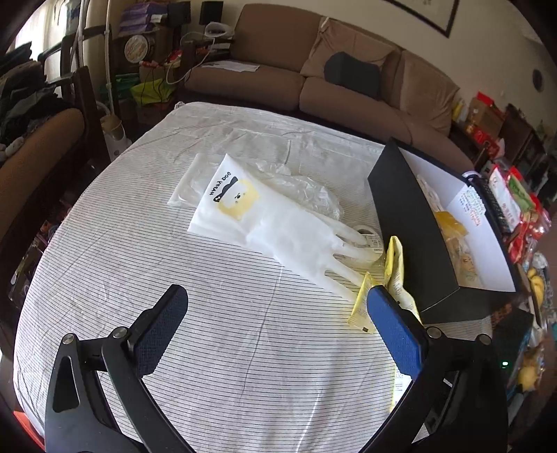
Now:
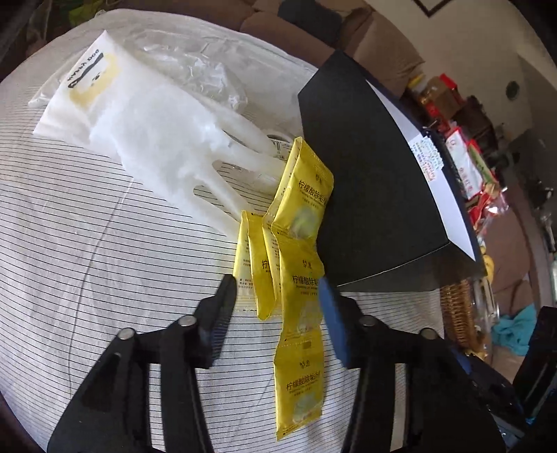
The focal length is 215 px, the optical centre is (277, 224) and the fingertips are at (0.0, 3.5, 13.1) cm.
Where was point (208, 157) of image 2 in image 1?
[330, 253]
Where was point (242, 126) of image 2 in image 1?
[347, 232]
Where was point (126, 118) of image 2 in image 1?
[275, 232]
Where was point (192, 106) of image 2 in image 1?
[317, 223]
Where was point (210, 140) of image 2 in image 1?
[331, 243]
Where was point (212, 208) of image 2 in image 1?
[334, 282]
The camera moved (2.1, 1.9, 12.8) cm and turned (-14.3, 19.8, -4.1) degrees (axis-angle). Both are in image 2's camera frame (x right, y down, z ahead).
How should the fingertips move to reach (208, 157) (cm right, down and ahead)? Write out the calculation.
In image 1: (330, 253)
Lens distortion: too large to triangulate
Depth by eye ≈ 14.1 cm
Right of the camera ≈ -4.9 cm
Down from the camera ≈ -4.7 cm
From the fingertips = (right, down, depth) - fingertips = (-4.9, -4.7, 14.1) - (0.0, 3.5, 13.1) = (-4.9, -8.2, 1.0) cm
If I closed now, would that point be between the fingertips? no
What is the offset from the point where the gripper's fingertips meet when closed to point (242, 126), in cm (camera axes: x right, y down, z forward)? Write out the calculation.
In image 1: (347, 232)
Lens distortion: too large to triangulate
Depth by eye ≈ 15.1 cm
Right of the camera ≈ -2.7 cm
Down from the camera ≈ -7.5 cm
From the fingertips = (right, down, depth) - fingertips = (-2.7, -7.5, 15.1) - (0.0, 3.5, 13.1) = (-2.7, -11.0, 2.0) cm
If I closed now, would that point be between the fingertips? no
